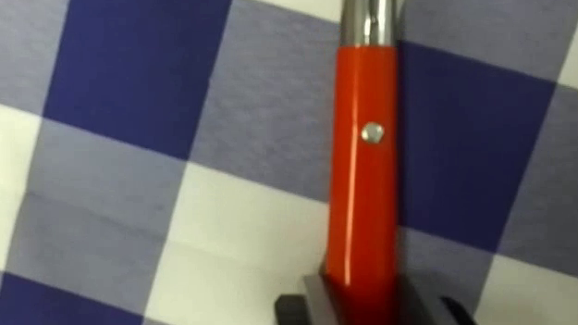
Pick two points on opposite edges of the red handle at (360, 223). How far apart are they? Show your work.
True size ≈ 1.6 cm
Edges: (328, 223), (396, 224)
Apparent size = √((396 - 328)² + (224 - 223)²) = 68 px
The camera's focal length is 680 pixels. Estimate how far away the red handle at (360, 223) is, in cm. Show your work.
Distance = focal length · true size / apparent size = 680 · 1.6 / 68 = 16.0 cm
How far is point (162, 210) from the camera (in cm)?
17.9
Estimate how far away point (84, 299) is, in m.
0.186
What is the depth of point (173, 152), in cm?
17.6
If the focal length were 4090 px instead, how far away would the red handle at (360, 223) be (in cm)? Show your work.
Distance = focal length · true size / apparent size = 4090 · 1.6 / 68 = 96.2 cm
